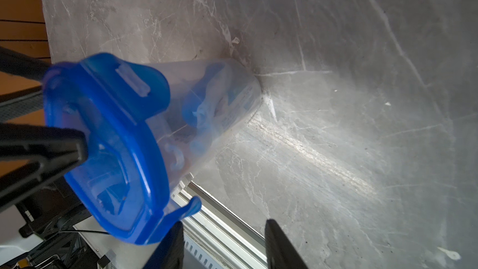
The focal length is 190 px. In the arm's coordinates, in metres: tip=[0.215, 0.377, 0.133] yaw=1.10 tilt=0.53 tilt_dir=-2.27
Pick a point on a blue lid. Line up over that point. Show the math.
Blue lid: pixel (105, 93)
Spot straight below the gripper: (284, 138)
Error right in the picture ≈ -0.035 m
Error up in the picture ≈ 0.065 m
Picture right, in the arm's axes = (cos(yaw), sin(yaw)) = (cos(1.10), sin(1.10)) = (0.454, 0.891)
Picture up, in the arm's axes = (-sin(yaw), cos(yaw)) = (-0.891, 0.454)
Move = error right × picture right + error up × picture up = -0.035 × (0.454, 0.891) + 0.065 × (-0.891, 0.454) = (-0.074, -0.002) m
Goal = tip + move = (0.215, 0.377) + (-0.074, -0.002) = (0.141, 0.375) m
Length of the move = √((-0.074)² + (-0.002)²) = 0.074 m
Lined up to begin with (within 0.02 m)? 0.074 ≥ 0.02, so no
